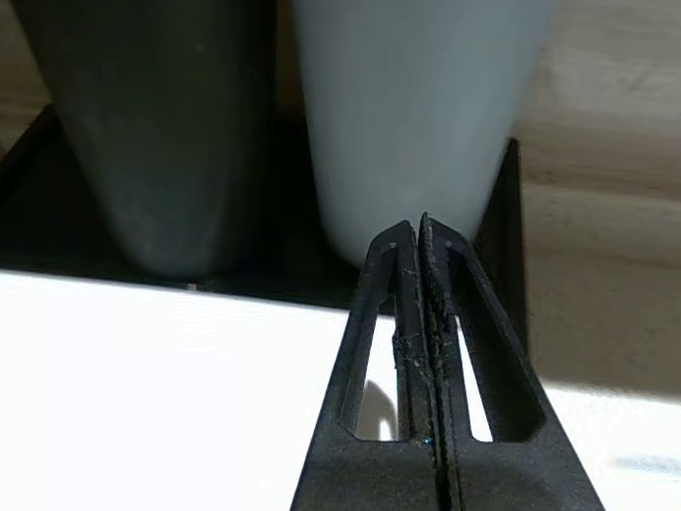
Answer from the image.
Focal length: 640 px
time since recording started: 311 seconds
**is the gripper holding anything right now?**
no, it doesn't look like there's anything between its fingers.

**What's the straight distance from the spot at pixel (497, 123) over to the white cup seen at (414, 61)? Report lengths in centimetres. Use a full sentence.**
Measured point to point, the spot at pixel (497, 123) and the white cup seen at (414, 61) are 4.0 cm apart.

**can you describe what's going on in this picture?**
a black gripper points toward two smooth, tapered cup-like objects, one dark and one pale grey, sitting side by side on something black like a tray. there's a bright white surface in front and light wood behind and to the right.

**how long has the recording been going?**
it's been going for 311 seconds.

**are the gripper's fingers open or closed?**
they're closed, with the tips right together.

